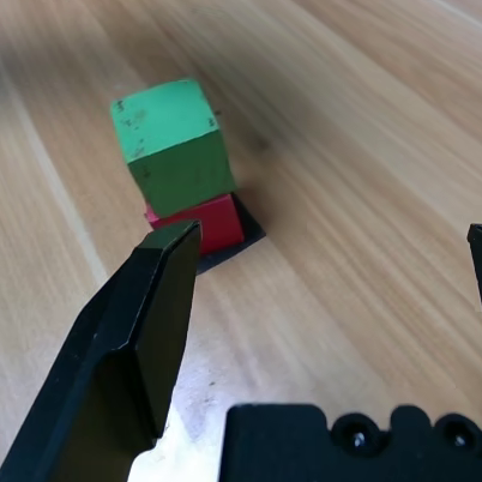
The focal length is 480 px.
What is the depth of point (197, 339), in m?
0.22
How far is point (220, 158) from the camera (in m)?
0.21
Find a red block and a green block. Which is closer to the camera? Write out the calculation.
Red block: at (221, 228), depth ≈ 23.8 cm
Green block: at (167, 128), depth ≈ 19.8 cm
Comparison: 19.8 < 23.8
Closer: green block
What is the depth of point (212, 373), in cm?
21.3
